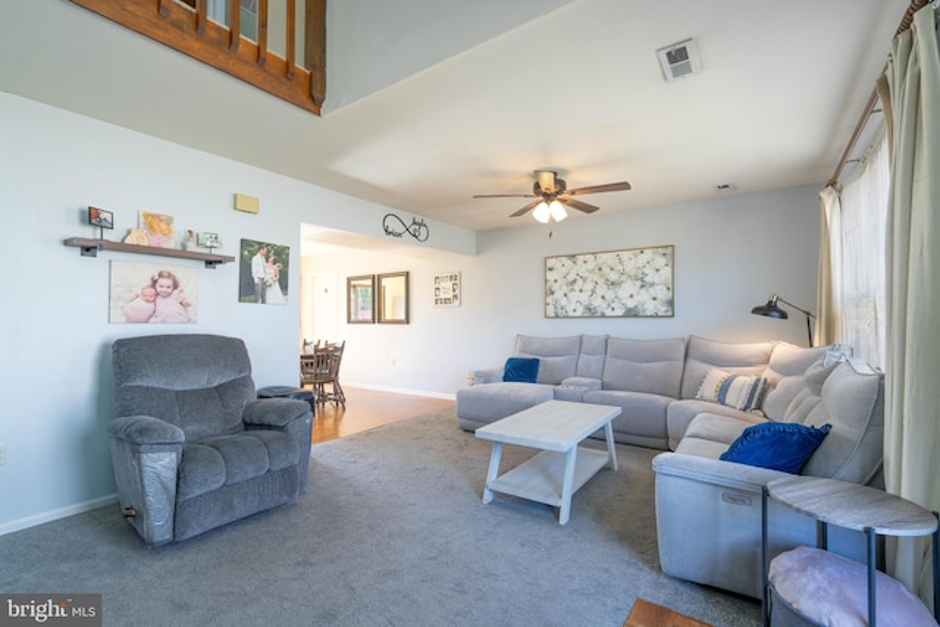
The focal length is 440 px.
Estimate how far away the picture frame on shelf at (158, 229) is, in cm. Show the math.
Endpoints: (138, 226), (174, 226)
Real size: about 24.9 cm
Apparent size = 174 - 138 = 36 px
Distance = focal length * real size / apparent size = 440 * 24.9 / 36 = 304.3 cm
